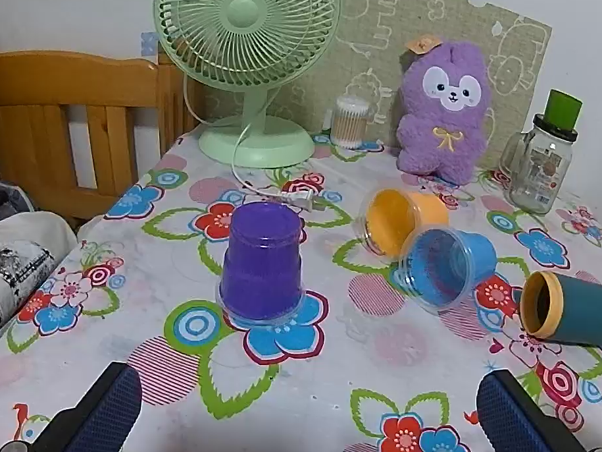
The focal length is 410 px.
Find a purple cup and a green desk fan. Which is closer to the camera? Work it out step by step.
Purple cup: at (260, 285), depth ≈ 30.8 cm
Green desk fan: at (245, 2), depth ≈ 37.9 cm
Comparison: 30.8 < 37.9
Answer: purple cup
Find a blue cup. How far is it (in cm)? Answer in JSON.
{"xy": [443, 261], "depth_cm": 39.3}
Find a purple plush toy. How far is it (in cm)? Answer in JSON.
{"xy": [447, 95], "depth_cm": 54.1}
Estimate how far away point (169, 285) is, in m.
0.349
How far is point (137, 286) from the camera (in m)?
0.342
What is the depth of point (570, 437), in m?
0.075
